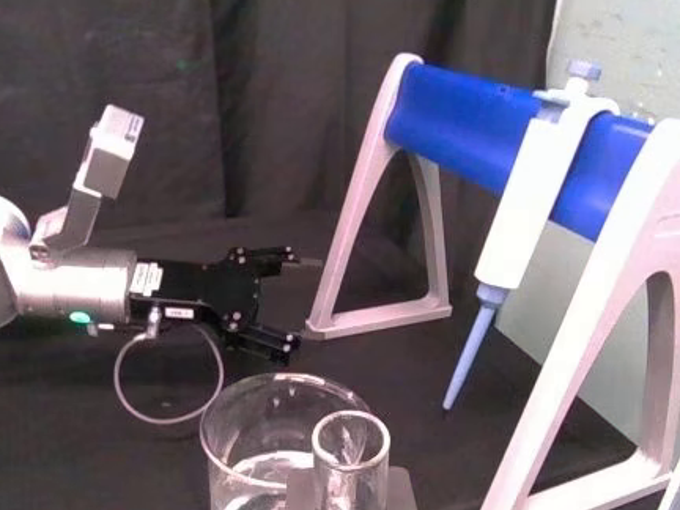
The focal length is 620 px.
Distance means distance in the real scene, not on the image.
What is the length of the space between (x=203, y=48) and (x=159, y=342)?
0.42m

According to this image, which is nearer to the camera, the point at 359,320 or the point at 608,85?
the point at 359,320

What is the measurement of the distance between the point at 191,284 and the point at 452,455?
0.822ft

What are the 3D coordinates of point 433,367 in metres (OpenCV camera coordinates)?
(0.091, 0.110, 0.609)

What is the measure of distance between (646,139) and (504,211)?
8.4 centimetres

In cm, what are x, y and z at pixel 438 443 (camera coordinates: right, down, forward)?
(8.1, 15.6, 51.3)

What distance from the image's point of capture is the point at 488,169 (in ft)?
1.47

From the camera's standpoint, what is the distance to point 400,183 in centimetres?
102.6

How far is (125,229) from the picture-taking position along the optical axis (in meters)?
0.87

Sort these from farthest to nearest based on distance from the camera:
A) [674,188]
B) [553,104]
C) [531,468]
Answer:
[531,468] > [553,104] > [674,188]

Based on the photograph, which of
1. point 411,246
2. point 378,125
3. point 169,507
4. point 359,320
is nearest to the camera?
point 169,507

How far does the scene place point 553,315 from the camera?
102.7cm

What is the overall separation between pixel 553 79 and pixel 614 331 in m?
0.38

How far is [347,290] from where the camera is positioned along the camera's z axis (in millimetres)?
742

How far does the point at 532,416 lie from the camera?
38.5 cm

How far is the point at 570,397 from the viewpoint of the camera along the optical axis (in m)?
0.37

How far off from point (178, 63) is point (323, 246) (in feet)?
1.01

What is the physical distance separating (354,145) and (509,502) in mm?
648

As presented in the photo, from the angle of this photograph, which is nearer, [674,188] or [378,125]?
[674,188]

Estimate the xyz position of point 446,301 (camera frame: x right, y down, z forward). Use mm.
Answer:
(117, 52, 695)

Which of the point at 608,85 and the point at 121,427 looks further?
the point at 608,85

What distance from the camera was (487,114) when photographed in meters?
0.46

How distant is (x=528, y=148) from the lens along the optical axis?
375 mm
